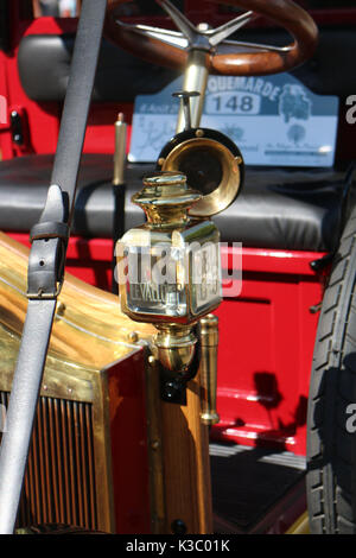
depth from camera for the brass carbide lamp
Answer in a sentence.
I'd say 5.4 ft.
Work out how far point (63, 468) is from the brass carbide lamp at (169, 267). Tell me briefly.
Somewhere around 1.3 ft.
What distance is point (140, 451) from the camera at? Tell me briefly.
Maybe 6.2 ft.
From this vantage point, how far off is point (63, 468)? Tell me briefly.
6.1 ft.
How far does the camera sit from point (348, 393)? Answer in a sentence.
Point (348, 393) sits about 7.0 ft away.
What's the as-the-crow-flies distance from point (140, 451) to point (179, 314)? Answer in a sentence.
My estimate is 1.1 ft.
Looking at this photo, what's the depth of point (179, 314)? Tell me briefly.
Approximately 5.4 ft.
